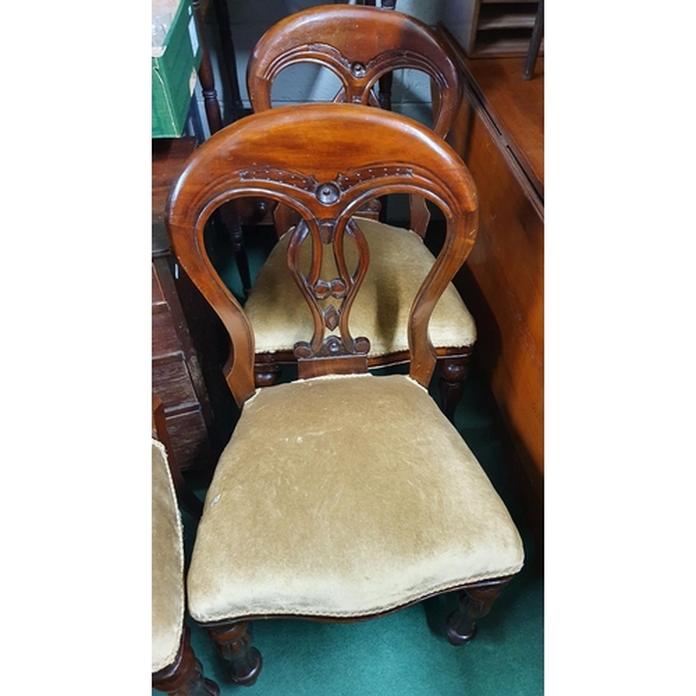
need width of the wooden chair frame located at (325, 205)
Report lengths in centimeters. 40.0
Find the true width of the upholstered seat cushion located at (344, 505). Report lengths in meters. 0.424
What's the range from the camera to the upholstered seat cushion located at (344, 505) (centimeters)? 115.4
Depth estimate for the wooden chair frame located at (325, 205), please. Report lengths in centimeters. 114.3
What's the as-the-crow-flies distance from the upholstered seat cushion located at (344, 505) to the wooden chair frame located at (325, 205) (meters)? 0.431
